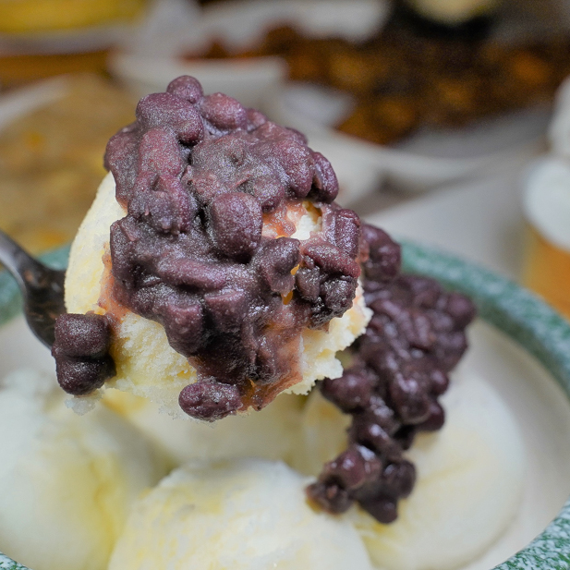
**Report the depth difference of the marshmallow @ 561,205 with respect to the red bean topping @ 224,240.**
by 5.9 inches

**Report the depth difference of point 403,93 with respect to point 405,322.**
by 9.6 inches

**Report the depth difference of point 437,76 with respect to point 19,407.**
by 9.5 inches

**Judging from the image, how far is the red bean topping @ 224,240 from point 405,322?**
2.4 inches or so.

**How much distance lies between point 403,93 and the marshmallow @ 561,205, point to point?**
Estimated: 5.9 inches.

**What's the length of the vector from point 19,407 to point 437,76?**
About 11.9 inches.

